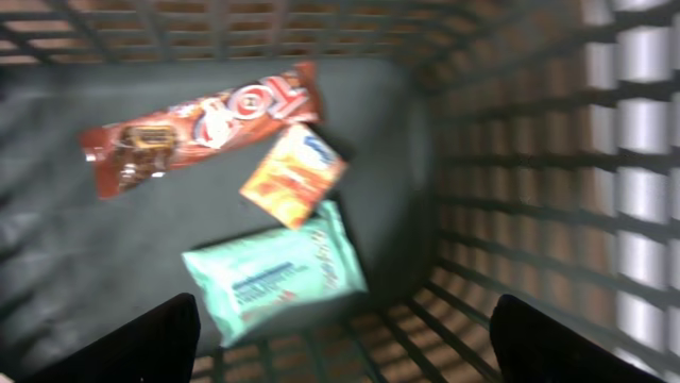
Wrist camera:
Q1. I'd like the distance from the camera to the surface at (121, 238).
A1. 10.4 inches

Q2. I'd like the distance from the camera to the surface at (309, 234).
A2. 11.4 inches

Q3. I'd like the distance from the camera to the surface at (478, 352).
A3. 10.0 inches

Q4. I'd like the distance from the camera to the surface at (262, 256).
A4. 11.0 inches

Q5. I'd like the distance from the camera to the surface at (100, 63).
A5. 9.4 inches

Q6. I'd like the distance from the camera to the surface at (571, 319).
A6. 8.4 inches

